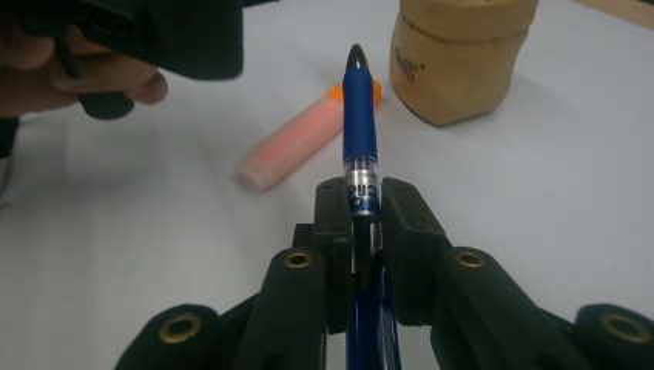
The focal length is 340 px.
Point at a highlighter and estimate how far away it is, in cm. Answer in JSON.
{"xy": [293, 142], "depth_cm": 20.3}
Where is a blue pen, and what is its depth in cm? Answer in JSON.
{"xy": [370, 322], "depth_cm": 8.1}
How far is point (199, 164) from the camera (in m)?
0.215
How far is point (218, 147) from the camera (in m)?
0.225
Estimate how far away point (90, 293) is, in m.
0.160
